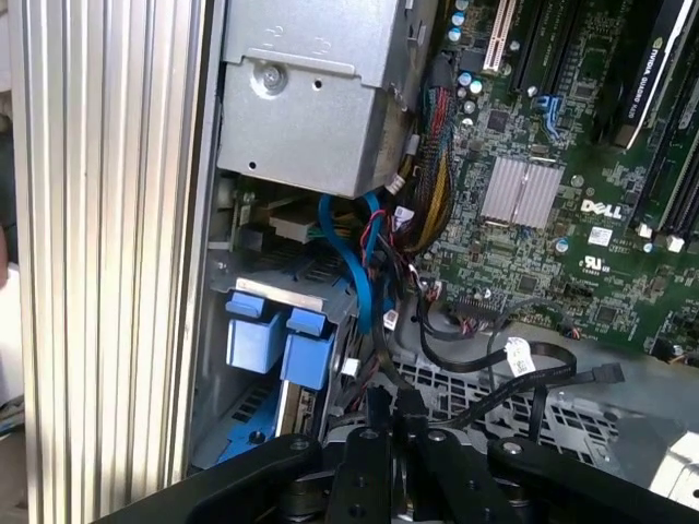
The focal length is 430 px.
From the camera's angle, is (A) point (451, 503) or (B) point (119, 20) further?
(B) point (119, 20)

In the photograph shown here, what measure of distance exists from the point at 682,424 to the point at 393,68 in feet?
0.808

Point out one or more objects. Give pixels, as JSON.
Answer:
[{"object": "loose black cable", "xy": [567, 382]}, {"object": "blue cable", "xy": [348, 255]}]

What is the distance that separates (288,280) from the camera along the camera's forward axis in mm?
217

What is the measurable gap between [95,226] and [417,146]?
0.206m

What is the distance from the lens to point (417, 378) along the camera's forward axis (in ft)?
1.099

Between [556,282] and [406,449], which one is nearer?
[406,449]

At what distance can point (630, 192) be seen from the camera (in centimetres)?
27.8

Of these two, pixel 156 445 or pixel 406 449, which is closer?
pixel 406 449

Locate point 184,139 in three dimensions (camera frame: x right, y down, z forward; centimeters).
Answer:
(-6.9, -5.3, 17.8)

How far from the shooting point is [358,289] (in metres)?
0.241

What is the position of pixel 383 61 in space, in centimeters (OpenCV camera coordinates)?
(1.2, -7.7, 16.0)

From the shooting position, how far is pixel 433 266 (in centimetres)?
32.1

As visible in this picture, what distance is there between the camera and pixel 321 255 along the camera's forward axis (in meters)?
0.267

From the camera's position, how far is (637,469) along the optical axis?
258mm

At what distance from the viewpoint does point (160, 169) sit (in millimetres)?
183

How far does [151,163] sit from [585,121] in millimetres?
258

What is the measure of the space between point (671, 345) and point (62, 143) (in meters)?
0.378
